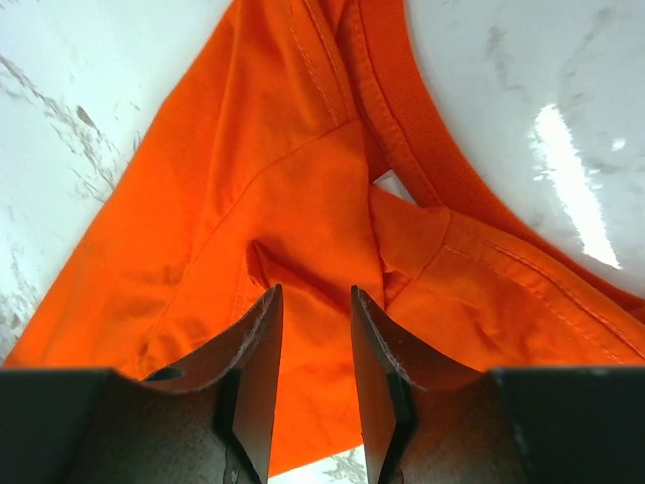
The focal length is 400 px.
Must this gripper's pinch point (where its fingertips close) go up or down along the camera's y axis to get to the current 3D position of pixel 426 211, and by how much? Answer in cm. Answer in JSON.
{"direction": "up", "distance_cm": 3.4}

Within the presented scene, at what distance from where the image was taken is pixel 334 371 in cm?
21.0

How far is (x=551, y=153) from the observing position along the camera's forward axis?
0.144m

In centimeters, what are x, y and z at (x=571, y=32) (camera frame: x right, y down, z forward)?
(8.3, -6.9, 12.9)

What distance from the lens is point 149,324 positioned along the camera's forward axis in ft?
0.849

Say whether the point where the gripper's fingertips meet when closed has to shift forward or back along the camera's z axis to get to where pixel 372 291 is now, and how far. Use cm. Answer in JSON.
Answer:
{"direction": "forward", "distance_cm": 3.1}

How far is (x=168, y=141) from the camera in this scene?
20.3 centimetres

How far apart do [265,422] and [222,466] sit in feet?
0.121

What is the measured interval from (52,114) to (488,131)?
24.3 centimetres

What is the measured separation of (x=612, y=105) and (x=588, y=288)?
6.7cm

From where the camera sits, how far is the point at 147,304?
0.834ft

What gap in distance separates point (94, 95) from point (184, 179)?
7.3cm

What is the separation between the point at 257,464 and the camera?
0.295ft

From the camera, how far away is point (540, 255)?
155 mm

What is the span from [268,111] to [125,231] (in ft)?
0.412

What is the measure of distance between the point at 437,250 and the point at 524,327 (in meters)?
0.048

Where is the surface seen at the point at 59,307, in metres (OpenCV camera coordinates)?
(-0.201, 0.049, 0.300)

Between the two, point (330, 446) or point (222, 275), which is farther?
point (330, 446)

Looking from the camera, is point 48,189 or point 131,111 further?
point 48,189

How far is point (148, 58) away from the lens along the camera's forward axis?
0.194 meters

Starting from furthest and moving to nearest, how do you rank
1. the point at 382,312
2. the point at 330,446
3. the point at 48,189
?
the point at 48,189
the point at 330,446
the point at 382,312

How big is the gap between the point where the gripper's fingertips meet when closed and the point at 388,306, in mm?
49

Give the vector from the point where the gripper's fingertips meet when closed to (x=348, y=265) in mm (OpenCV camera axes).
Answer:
(14, -10, 30)

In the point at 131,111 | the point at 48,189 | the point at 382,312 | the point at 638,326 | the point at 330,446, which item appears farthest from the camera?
the point at 48,189

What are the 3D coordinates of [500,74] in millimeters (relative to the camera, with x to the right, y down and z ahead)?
(65, -61, 140)

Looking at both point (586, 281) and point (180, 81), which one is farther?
point (180, 81)

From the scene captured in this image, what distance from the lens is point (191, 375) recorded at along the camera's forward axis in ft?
0.236
